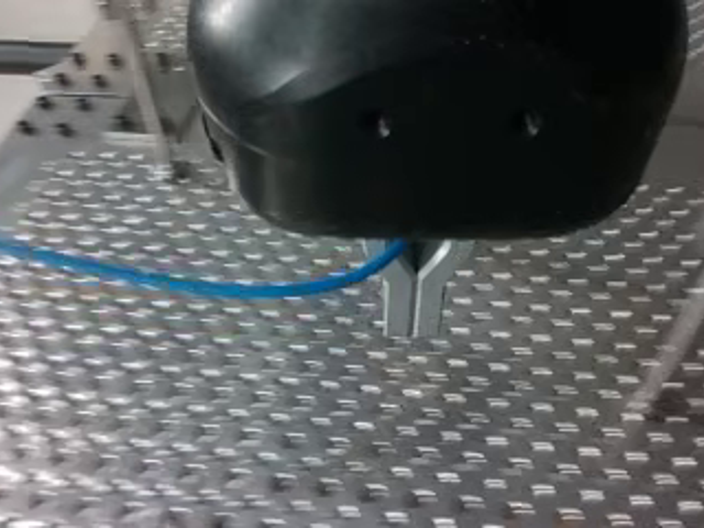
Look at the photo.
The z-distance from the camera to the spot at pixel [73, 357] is 13.3 inches.
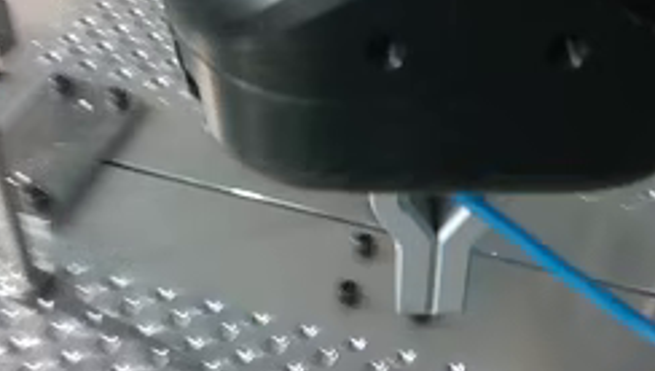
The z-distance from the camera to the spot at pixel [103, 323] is 12.6 inches.
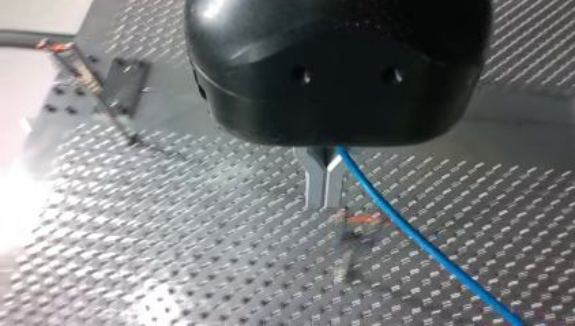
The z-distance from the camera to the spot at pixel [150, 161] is 20.2 inches.
